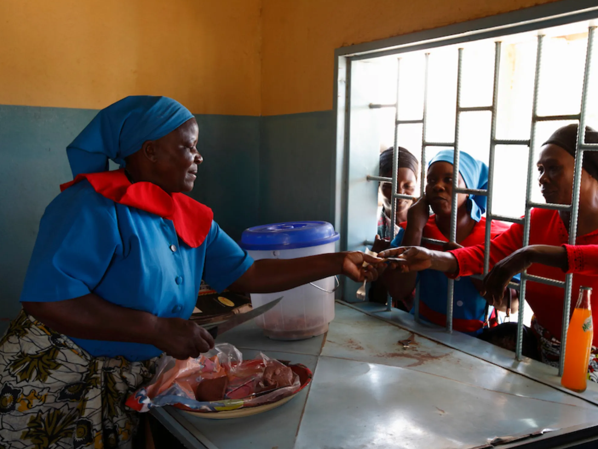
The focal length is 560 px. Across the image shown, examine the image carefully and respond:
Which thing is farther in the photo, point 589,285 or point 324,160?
point 324,160

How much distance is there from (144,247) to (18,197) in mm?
1314

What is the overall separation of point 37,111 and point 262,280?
56.6 inches

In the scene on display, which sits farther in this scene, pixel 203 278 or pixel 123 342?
pixel 203 278

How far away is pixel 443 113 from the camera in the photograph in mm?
4028

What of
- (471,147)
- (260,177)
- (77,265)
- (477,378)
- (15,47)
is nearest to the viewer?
(77,265)

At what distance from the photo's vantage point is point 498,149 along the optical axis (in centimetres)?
259

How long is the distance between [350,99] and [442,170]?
1.96 ft

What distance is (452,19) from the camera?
81.1 inches

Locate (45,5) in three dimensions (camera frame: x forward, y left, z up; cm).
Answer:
(266, 119, 102)

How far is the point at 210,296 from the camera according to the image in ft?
9.63

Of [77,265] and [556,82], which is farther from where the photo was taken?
[556,82]

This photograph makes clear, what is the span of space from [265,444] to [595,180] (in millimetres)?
1489

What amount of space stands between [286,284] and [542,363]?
1.00 meters

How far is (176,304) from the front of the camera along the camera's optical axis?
1835mm

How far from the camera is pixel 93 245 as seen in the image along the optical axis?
5.22 ft

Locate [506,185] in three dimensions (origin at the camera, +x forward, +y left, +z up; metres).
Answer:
(3.95, -1.48, 0.27)

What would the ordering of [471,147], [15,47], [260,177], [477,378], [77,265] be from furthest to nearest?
[471,147] → [260,177] → [15,47] → [477,378] → [77,265]

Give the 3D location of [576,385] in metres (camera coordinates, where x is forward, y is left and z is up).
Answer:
(1.77, -0.90, -0.52)

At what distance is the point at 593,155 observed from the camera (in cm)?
198

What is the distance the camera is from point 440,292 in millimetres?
2494

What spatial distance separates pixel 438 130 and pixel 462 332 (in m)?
2.27

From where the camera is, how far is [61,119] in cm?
275
